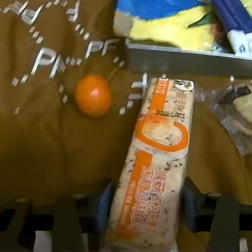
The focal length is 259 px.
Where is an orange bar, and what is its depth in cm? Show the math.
Location: (156, 169)
Edges: (124, 163), (185, 169)
Size in pixels = sqrt((185 - 124)^2 + (169 - 163)^2) = 61 px
True size ≈ 3.3 cm
Depth = focal length * true size / size in pixels = 259 * 3.3 / 61 = 14.0 cm
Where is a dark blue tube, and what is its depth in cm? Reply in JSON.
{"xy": [227, 13], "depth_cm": 25.4}
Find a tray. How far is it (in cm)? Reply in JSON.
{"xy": [248, 69], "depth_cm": 22.9}
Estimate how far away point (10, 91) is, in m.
0.183
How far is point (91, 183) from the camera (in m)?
0.166
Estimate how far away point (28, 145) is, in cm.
16.7
